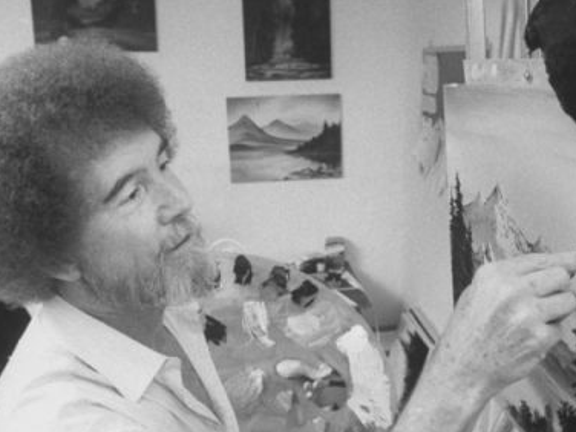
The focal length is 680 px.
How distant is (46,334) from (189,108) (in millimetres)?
2191

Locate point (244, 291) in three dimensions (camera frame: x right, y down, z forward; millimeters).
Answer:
(-137, 241, 2162)

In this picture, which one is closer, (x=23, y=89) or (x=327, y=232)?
(x=23, y=89)

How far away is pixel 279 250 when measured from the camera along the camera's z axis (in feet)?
10.3

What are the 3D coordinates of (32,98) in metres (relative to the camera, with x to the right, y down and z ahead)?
(-0.32, -0.15, 0.88)

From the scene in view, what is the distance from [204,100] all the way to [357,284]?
102 cm

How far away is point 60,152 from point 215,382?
0.45 metres

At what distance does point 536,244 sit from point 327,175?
2232mm

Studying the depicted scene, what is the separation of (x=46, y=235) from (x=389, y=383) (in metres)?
1.18

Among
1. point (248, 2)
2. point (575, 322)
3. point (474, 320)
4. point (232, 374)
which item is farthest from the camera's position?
point (248, 2)

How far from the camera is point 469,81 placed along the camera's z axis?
37.9 inches

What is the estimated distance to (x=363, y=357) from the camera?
74.3 inches

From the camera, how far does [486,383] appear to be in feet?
2.04

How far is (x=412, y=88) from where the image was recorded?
2868mm

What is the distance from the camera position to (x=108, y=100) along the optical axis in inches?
36.4

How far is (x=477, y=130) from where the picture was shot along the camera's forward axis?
0.99m

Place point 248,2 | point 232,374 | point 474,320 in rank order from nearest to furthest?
point 474,320
point 232,374
point 248,2

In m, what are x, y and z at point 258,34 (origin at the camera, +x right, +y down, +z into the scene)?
(-0.12, -0.76, 2.90)

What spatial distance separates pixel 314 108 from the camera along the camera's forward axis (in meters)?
2.99

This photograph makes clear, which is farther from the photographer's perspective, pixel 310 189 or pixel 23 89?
pixel 310 189

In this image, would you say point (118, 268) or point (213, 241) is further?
point (213, 241)

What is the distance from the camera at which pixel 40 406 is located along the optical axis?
72 cm

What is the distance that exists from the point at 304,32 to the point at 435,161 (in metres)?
0.85
